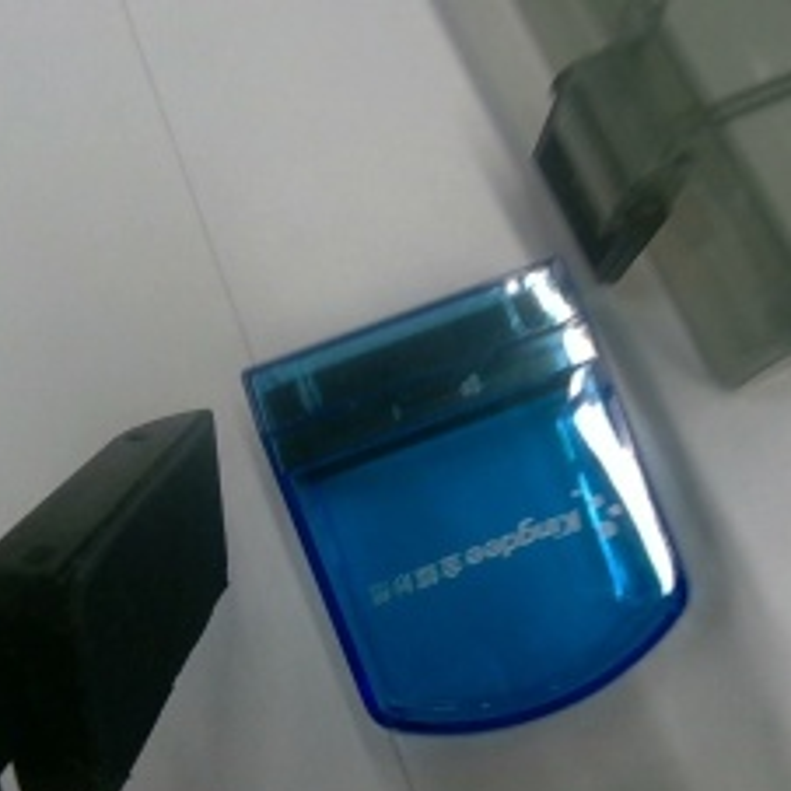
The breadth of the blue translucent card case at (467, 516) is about 5 cm.
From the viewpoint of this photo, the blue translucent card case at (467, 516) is 11 cm away.
